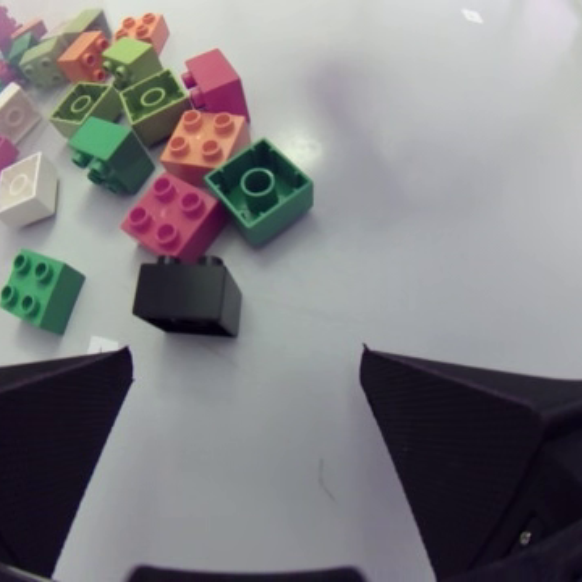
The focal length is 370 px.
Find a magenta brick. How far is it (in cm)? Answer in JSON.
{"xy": [175, 220], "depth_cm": 14.5}
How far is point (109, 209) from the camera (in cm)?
17.7
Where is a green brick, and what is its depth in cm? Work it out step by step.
Pixel: (257, 185)
Opposite edges: (230, 212), (295, 167)
Span in the image = √((295 − 230)² + (212 − 167)²) = 79 px
Actual span ≈ 3.4 cm
Depth = focal length × actual span ÷ span in the image = 370 × 3.4 ÷ 79 = 15.9 cm
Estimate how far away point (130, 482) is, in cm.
12.8
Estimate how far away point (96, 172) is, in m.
0.163
